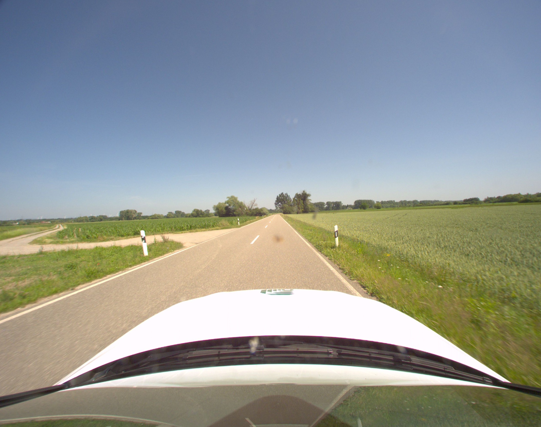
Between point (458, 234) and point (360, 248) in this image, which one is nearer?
point (360, 248)

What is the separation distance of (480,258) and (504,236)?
5079mm

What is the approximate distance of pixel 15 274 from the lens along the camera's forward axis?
736cm

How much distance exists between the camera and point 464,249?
611cm

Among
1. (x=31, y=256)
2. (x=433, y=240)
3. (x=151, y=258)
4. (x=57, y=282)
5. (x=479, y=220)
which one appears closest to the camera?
(x=57, y=282)

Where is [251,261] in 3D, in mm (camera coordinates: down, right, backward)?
(1545, -727, -6390)

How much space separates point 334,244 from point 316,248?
0.86 m

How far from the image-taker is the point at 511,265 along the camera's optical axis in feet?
15.2

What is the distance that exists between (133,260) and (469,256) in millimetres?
10244

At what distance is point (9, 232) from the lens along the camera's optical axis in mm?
29455

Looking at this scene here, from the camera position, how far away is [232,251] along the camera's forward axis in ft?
26.9

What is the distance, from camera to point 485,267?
4480 millimetres

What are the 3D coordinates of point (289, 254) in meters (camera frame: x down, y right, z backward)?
(1.53, 0.57, -7.45)

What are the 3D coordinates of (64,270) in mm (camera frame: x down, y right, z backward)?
(2114, -7686, -7409)

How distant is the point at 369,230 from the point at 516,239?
5.89 m

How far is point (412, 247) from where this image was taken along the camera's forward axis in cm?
684

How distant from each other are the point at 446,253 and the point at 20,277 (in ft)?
45.9

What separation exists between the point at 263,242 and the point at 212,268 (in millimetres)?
5053

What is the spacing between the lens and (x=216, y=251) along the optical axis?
822 centimetres

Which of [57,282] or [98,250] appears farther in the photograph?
[98,250]

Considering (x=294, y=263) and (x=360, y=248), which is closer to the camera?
(x=294, y=263)

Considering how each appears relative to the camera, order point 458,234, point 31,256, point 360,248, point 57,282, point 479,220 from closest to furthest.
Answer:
1. point 57,282
2. point 360,248
3. point 458,234
4. point 31,256
5. point 479,220

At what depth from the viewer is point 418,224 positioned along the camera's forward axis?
1739 cm
